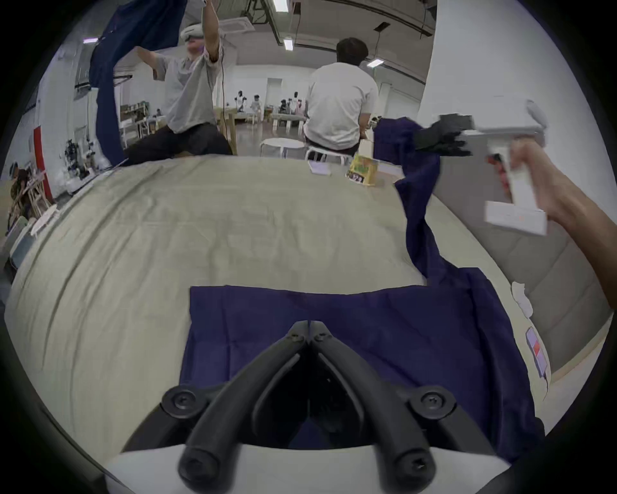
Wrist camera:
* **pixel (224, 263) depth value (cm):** 27
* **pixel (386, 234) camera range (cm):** 41
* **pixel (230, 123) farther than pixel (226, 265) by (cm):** 78
